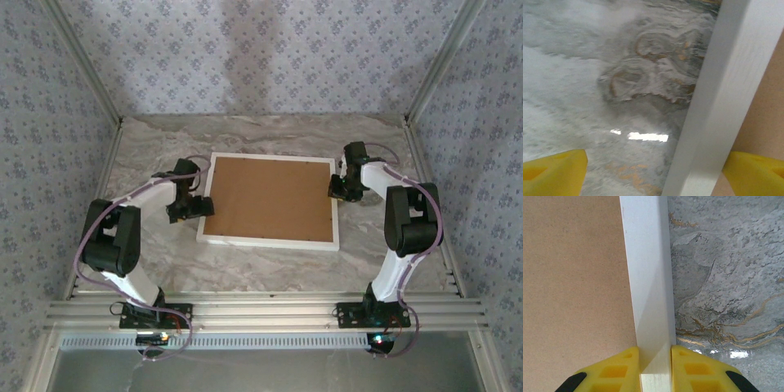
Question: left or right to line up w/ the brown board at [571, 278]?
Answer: Left.

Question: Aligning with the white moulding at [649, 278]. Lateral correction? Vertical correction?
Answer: Left by 3 millimetres and up by 45 millimetres.

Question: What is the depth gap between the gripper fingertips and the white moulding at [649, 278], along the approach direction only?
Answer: 8 millimetres.

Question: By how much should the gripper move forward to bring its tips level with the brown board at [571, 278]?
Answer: 40 millimetres.

